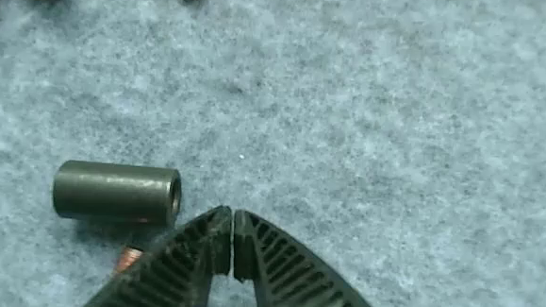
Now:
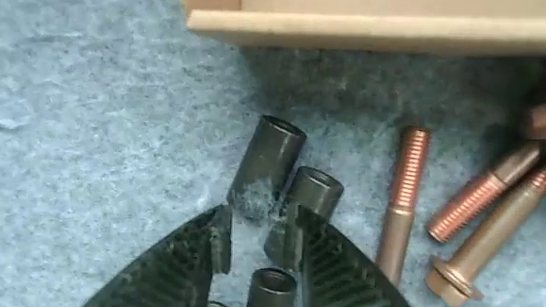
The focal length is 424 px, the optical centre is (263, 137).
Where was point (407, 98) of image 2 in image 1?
out of view
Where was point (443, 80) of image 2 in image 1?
out of view
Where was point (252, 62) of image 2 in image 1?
out of view
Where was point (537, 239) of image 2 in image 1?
out of view
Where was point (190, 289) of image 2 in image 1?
on the gripper
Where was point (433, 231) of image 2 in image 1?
out of view
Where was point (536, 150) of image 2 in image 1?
out of view
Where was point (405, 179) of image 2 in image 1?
out of view
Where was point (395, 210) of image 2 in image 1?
out of view
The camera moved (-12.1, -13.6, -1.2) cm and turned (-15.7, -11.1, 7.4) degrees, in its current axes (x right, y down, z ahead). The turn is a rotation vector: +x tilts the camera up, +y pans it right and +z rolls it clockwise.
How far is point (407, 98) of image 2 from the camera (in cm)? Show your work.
Match in image 1: out of view, so can't triangulate
Depth ≈ 14.9 cm
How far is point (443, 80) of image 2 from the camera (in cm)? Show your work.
Match in image 1: out of view, so can't triangulate
Depth ≈ 14.6 cm
